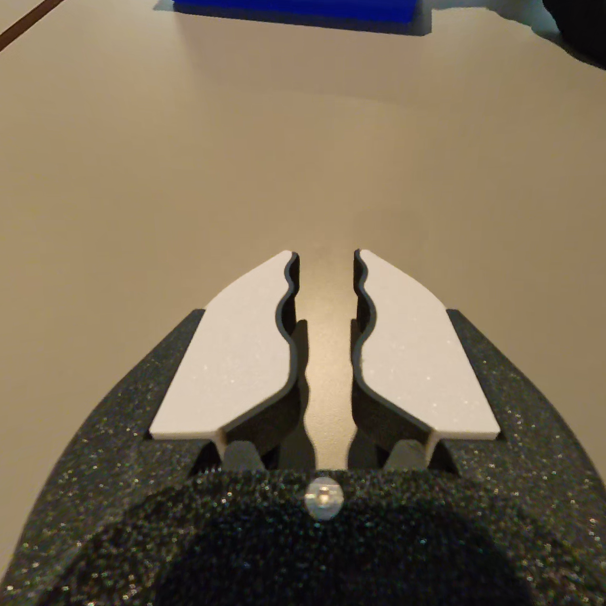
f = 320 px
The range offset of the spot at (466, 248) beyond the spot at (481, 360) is 12.1 centimetres.
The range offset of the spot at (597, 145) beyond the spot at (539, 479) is 17.3 centimetres.
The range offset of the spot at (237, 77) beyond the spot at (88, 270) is 7.7 centimetres.
